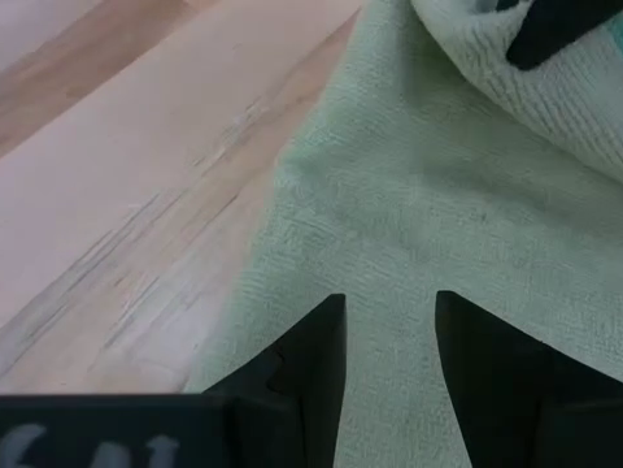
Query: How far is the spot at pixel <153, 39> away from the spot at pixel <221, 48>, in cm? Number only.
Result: 2.6
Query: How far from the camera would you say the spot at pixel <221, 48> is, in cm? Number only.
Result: 17.4
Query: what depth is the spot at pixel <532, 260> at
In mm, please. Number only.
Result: 150
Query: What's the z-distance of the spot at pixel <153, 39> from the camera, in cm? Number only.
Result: 17.2
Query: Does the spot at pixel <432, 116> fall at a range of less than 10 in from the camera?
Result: Yes.
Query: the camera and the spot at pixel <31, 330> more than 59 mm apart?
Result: Yes.
